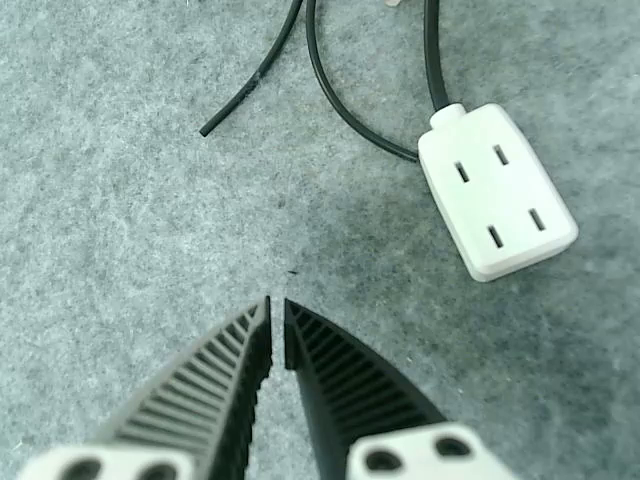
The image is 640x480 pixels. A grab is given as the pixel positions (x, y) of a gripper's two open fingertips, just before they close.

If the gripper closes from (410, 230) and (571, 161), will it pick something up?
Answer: Yes

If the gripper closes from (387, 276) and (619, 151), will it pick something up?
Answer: Yes

